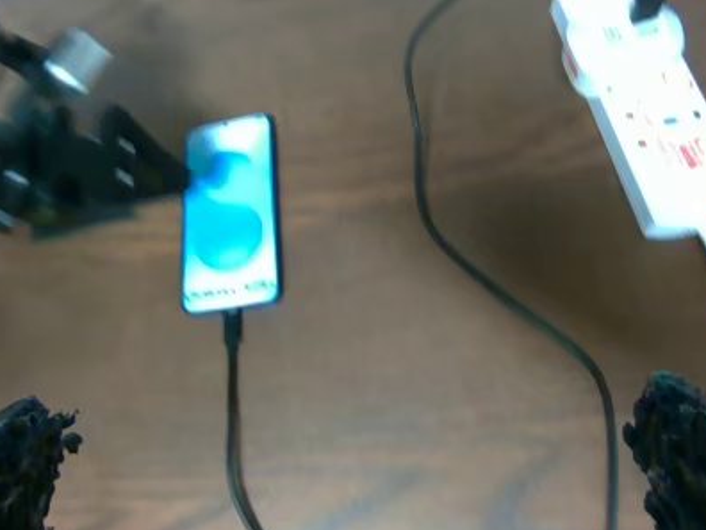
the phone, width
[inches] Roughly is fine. ~3 in
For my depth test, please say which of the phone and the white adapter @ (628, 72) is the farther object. The phone
